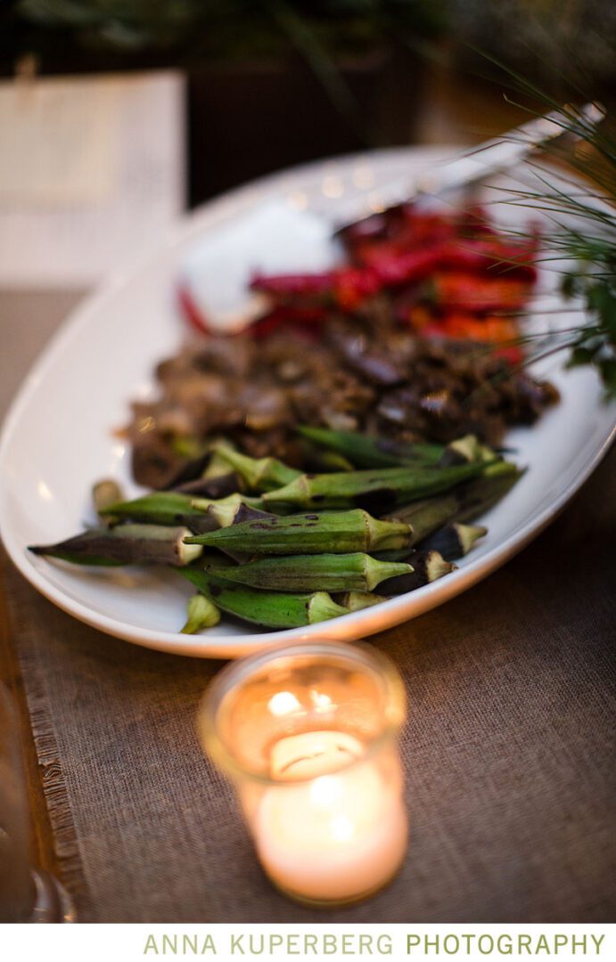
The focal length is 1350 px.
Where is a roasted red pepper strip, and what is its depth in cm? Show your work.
Pixel: (321, 288)
Edges: (252, 289), (381, 286)
Size in pixels = sqrt((381 - 252)^2 + (289 - 286)^2) = 129 px
Real size ≈ 6.7 cm
Distance from the camera = focal length * real size / size in pixels = 1350 * 6.7 / 129 = 70.1 cm
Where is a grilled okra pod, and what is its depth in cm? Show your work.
Pixel: (309, 533)
Edges: (188, 540), (411, 532)
Size in pixels = sqrt((411 - 188)^2 + (540 - 532)^2) = 223 px
Real size ≈ 8.5 cm
Distance from the camera = focal length * real size / size in pixels = 1350 * 8.5 / 223 = 51.5 cm
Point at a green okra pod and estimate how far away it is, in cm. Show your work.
Pixel: (371, 488)
Edges: (263, 500), (484, 468)
Size in pixels = sqrt((484 - 263)^2 + (500 - 468)^2) = 223 px
Real size ≈ 9.0 cm
Distance from the camera = focal length * real size / size in pixels = 1350 * 9.0 / 223 = 54.5 cm
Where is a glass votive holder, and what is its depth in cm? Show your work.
Pixel: (314, 765)
Edges: (285, 648), (350, 901)
Size in pixels = sqrt((350 - 285)^2 + (901 - 648)^2) = 261 px
Real size ≈ 8.5 cm
Distance from the camera = focal length * real size / size in pixels = 1350 * 8.5 / 261 = 44.0 cm
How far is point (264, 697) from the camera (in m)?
0.44
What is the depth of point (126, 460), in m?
0.63
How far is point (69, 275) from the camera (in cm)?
80.6
